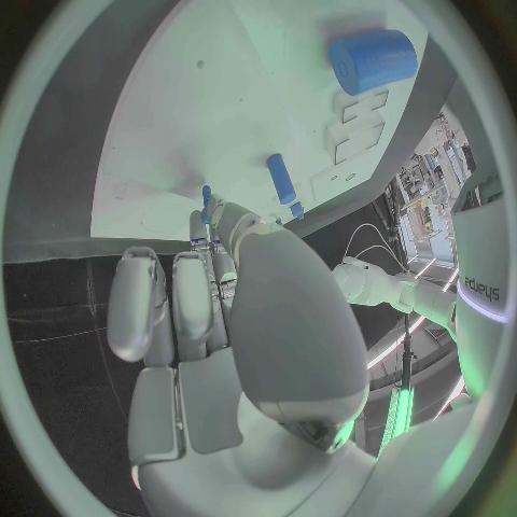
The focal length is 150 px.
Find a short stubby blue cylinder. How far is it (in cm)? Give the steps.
Location: (284, 187)
Edge pixels: (273, 155), (289, 201)
Apparent size = √((289 - 273)² + (201 - 155)²) = 49 px
Actual size ≈ 4.2 cm
Distance from the camera = focal length × actual size / apparent size = 150 × 4.2 / 49 = 12.9 cm
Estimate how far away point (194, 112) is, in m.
0.07
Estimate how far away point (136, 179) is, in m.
0.09
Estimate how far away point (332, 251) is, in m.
0.69
